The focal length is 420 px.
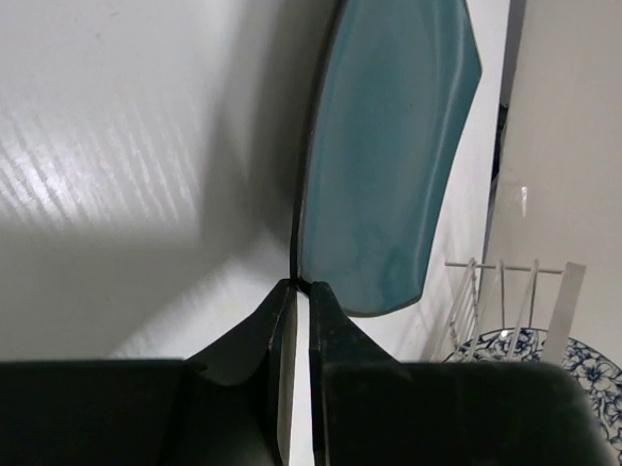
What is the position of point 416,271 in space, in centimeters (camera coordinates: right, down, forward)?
(6.7, 2.5, 26.3)

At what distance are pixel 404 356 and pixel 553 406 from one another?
13.63 inches

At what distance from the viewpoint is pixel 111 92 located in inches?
4.12

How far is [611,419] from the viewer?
0.36 metres

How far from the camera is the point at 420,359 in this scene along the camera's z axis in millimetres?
401

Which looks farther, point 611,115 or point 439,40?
point 611,115

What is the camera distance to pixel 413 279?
0.26 meters

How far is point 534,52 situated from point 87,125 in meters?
0.47

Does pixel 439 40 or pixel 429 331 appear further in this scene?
pixel 429 331

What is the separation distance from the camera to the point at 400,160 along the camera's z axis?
0.21m

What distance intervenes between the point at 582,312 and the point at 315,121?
1.861 ft

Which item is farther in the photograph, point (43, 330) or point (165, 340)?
point (165, 340)

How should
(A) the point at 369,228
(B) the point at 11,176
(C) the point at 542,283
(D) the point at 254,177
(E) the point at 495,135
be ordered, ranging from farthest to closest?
(C) the point at 542,283
(E) the point at 495,135
(A) the point at 369,228
(D) the point at 254,177
(B) the point at 11,176

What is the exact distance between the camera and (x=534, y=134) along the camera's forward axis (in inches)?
18.78

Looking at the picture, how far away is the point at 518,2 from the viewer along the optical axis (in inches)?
16.59

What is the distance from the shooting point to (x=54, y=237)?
0.10 m

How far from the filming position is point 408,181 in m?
0.23

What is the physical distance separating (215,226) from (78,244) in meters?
0.05

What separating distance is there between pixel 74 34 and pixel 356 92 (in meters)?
0.10

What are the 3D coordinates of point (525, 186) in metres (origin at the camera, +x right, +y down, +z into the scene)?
(0.267, -0.058, 0.512)

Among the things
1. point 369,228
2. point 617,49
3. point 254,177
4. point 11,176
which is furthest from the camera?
point 617,49

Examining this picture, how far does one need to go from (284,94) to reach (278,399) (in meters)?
0.12

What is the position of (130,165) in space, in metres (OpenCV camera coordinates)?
(-0.048, -0.018, 0.113)
